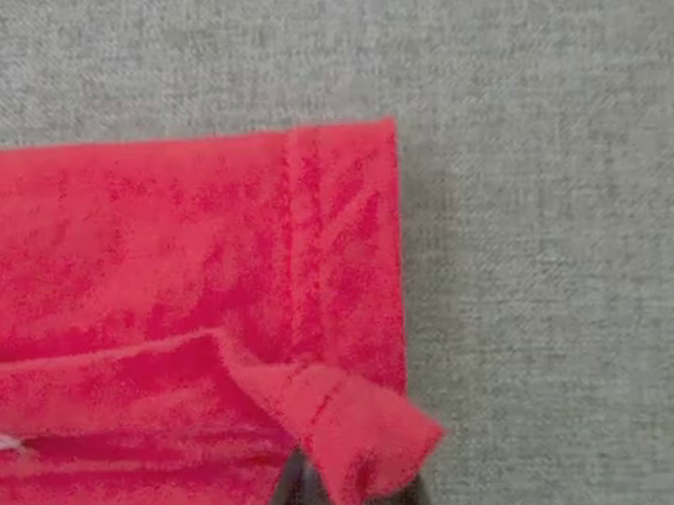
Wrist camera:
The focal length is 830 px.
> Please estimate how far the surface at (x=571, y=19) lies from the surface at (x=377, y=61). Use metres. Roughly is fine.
roughly 0.03 meters
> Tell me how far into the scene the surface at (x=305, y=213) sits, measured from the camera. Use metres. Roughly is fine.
roughly 0.13 meters
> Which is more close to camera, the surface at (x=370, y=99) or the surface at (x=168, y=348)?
the surface at (x=168, y=348)
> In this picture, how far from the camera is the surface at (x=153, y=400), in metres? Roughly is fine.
roughly 0.12 meters
